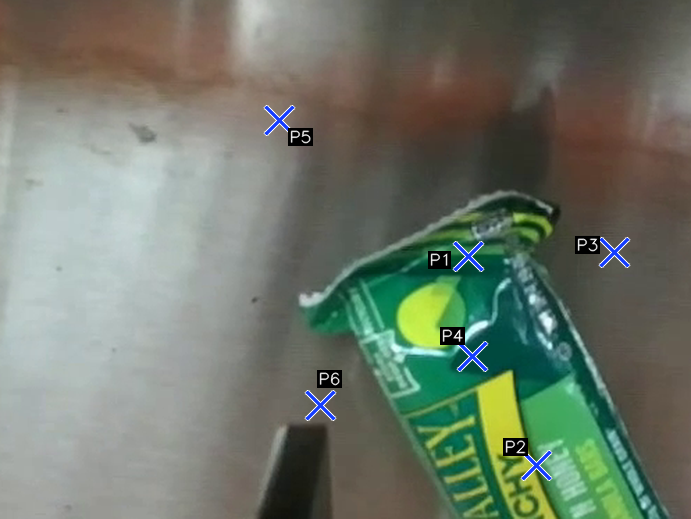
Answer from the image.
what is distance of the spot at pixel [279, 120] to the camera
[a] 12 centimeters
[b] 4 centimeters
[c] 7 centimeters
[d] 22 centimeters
[d]
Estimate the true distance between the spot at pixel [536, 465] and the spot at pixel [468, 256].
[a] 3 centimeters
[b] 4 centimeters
[b]
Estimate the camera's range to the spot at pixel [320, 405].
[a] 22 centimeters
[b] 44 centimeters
[a]
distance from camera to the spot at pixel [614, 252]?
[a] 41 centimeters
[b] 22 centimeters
[b]
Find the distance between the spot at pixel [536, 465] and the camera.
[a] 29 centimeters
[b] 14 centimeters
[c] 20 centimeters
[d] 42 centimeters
[c]
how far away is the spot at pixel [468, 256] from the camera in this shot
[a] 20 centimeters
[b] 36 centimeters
[a]
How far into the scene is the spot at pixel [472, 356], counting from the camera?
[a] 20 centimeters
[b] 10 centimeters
[a]
